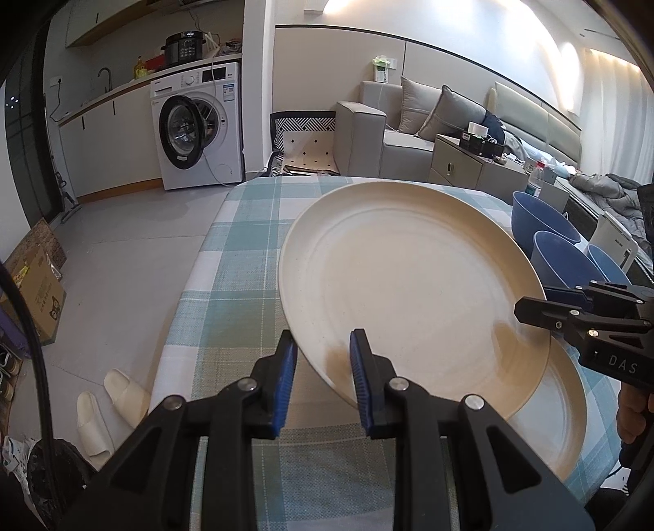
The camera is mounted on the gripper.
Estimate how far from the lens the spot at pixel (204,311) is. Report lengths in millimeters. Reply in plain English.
Roughly 236 mm from the viewpoint.
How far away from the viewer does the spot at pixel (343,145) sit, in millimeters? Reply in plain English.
Around 1495 mm.
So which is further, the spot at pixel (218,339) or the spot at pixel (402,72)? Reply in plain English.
The spot at pixel (402,72) is farther.
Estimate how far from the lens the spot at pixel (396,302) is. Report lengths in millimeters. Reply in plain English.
Somewhere near 153 mm.
